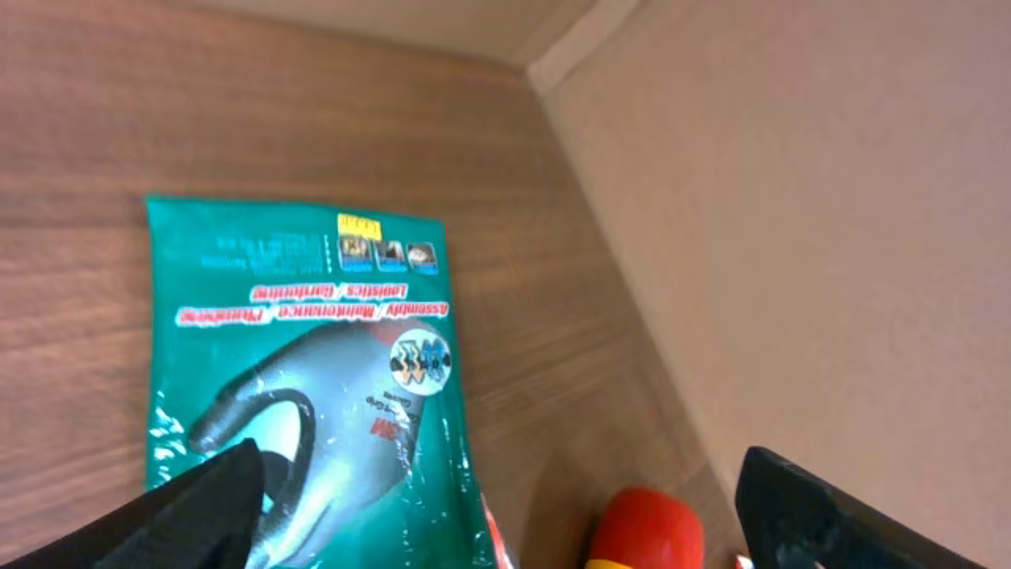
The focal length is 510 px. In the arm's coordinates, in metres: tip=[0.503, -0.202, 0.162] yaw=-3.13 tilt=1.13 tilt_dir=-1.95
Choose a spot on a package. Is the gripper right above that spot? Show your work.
Package: at (307, 356)
Spot straight below the gripper: (237, 537)
Gap right in the picture ≈ 0.005 m
Gap up in the picture ≈ 0.073 m
Picture right, in the arm's axes = (cos(yaw), sin(yaw)) = (cos(-3.13), sin(-3.13)) = (-1.000, -0.012)
Picture up, in the arm's axes = (-sin(yaw), cos(yaw)) = (0.012, -1.000)
Move = gap right · picture right + gap up · picture up = 0.005 · (-1.000, -0.012) + 0.073 · (0.012, -1.000) = (-0.004, -0.073) m
Goal = tip + move = (0.503, -0.202) + (-0.004, -0.073) = (0.499, -0.275) m
Distance to move = √((-0.004)² + (-0.073)²) = 0.073 m
Lined up (within 0.02 m)? 0.073 ≥ 0.02, so no
